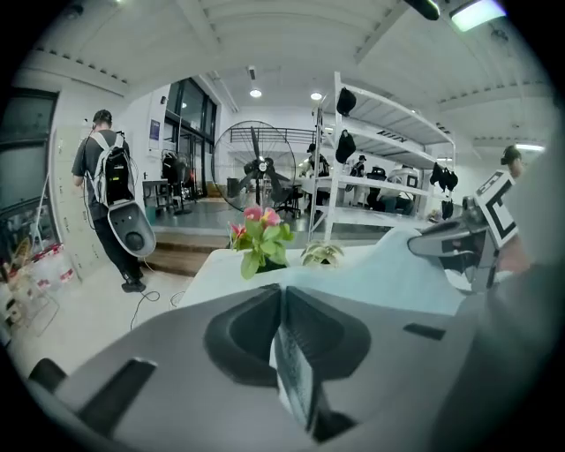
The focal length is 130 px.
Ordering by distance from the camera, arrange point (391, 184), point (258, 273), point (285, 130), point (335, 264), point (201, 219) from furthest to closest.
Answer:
point (285, 130), point (201, 219), point (391, 184), point (335, 264), point (258, 273)

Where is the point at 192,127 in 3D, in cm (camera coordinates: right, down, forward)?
(-293.2, -316.6, 335.1)

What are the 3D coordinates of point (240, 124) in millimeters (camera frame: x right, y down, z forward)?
(-315, -754, 862)

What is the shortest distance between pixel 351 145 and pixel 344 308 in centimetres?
114.9

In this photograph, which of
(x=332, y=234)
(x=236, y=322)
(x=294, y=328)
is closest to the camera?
(x=236, y=322)

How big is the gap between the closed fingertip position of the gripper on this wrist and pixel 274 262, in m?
0.082

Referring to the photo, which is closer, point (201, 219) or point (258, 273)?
point (258, 273)

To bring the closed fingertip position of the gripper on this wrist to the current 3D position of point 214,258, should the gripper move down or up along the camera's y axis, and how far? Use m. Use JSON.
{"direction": "down", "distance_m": 0.036}

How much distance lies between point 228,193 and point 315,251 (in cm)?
92.1

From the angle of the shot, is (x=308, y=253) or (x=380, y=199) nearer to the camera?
(x=308, y=253)

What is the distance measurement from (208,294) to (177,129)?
4.804 metres

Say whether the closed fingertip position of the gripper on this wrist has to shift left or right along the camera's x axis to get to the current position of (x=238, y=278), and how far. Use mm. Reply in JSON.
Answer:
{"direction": "left", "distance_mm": 96}

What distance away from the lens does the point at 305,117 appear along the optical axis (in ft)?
18.197

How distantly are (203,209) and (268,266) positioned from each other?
3.303 m

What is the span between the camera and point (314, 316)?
0.071 metres

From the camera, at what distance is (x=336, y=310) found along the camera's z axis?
0.212 feet

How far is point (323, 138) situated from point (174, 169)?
3238 millimetres

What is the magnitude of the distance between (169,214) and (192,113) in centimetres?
364.2

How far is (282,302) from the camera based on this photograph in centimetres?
10.1

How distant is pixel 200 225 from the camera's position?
6.177ft

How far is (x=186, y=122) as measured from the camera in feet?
9.739

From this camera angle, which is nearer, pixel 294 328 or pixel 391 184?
pixel 294 328

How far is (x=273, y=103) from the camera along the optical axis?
5.219 meters

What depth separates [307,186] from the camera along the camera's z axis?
214.8 cm

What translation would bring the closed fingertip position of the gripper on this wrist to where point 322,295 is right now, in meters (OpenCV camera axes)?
(0.020, -0.004, -0.027)

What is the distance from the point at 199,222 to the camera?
1996mm

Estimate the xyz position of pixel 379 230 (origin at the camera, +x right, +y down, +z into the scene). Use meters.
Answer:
(1.720, 0.135, 2.051)
